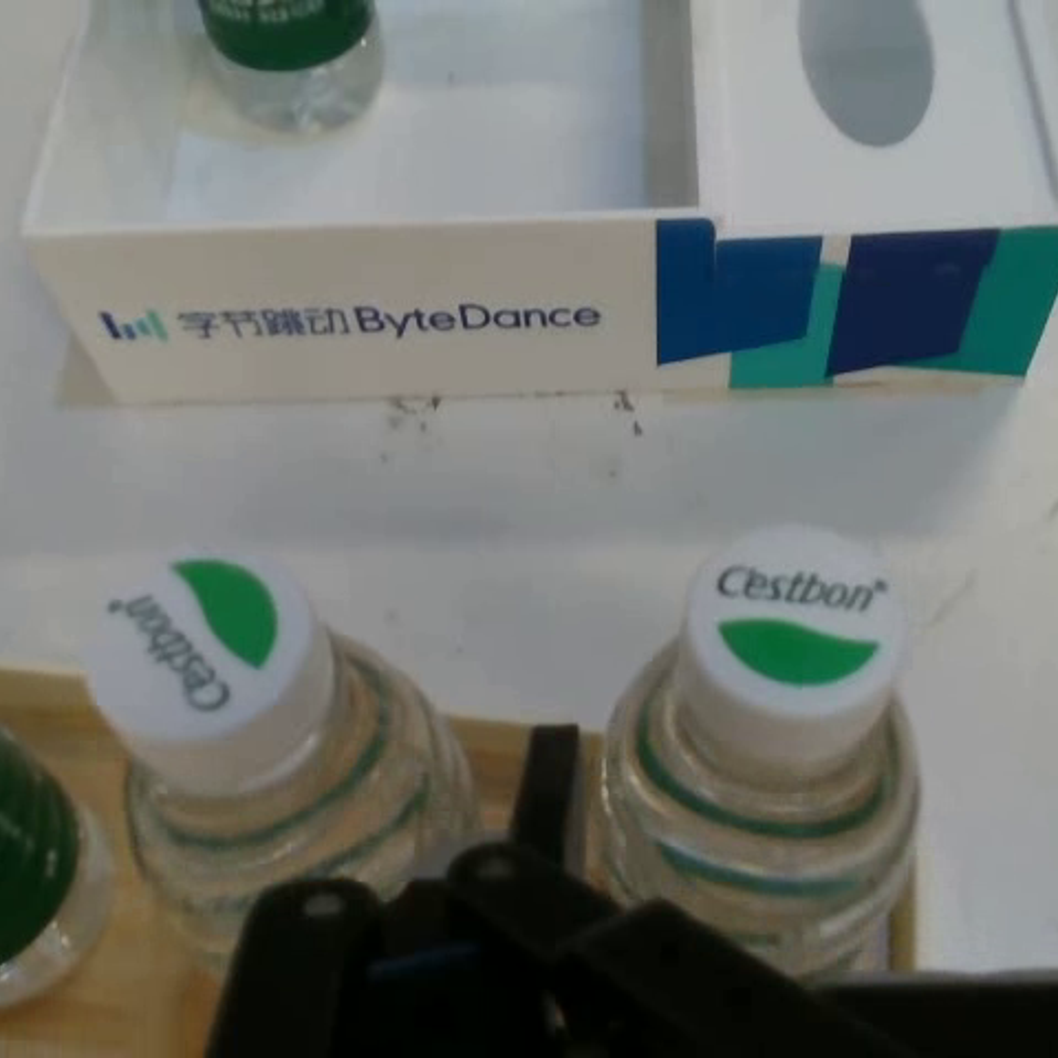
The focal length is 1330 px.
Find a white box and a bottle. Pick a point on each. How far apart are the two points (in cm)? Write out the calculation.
White box: pixel (585, 192), depth ≈ 48.4 cm
Bottle: pixel (761, 781), depth ≈ 19.8 cm
Offset across the image ≈ 16.3 cm
Depth offset = 48.4 - 19.8 = 28.6 cm
Straight-line distance = √(offset across the image² + depth offset²) = √(16.3² + 28.6²) = 32.9 cm
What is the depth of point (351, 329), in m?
0.411
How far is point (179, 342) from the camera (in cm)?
41.4
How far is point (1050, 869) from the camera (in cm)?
35.5
